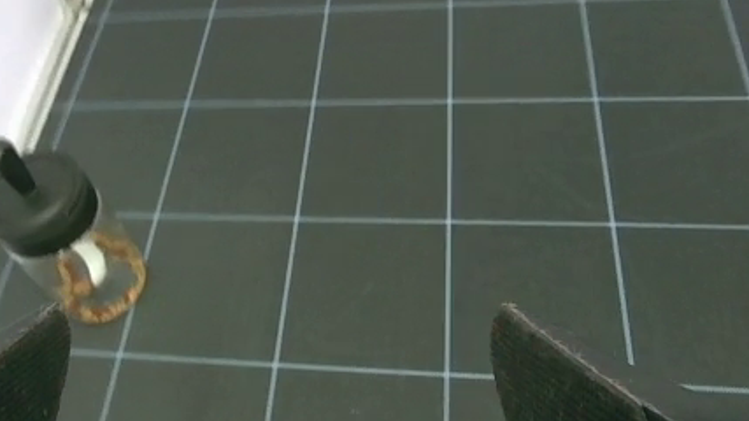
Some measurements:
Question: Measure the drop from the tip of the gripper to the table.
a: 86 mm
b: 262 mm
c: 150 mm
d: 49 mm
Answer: b

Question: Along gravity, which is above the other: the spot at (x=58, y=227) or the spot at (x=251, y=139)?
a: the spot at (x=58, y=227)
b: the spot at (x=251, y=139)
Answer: a

